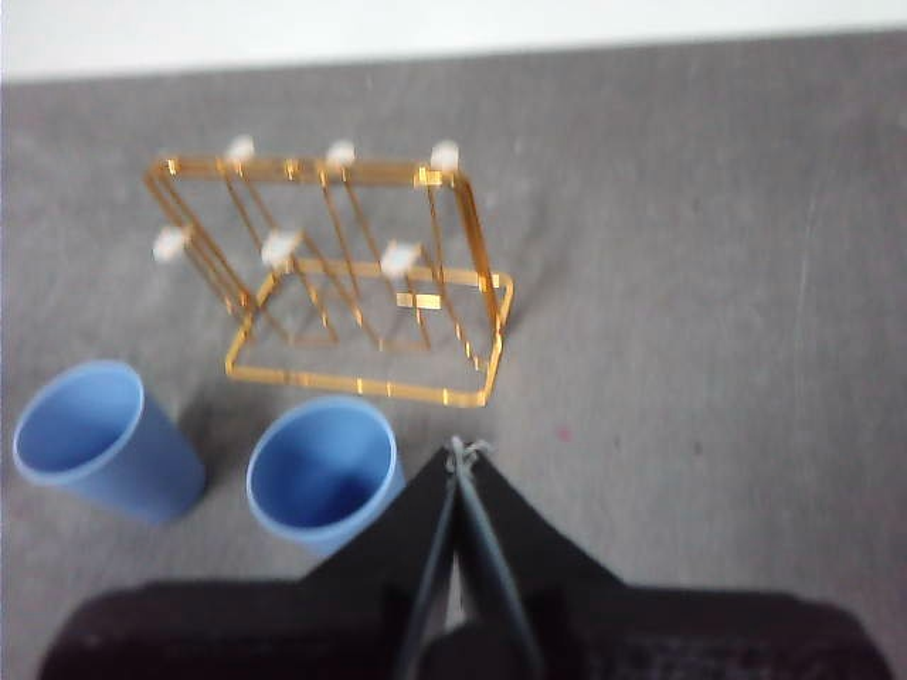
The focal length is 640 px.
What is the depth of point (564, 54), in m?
0.730
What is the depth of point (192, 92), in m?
0.815
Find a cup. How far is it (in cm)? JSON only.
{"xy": [92, 438], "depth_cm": 43.3}
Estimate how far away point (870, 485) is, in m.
0.398
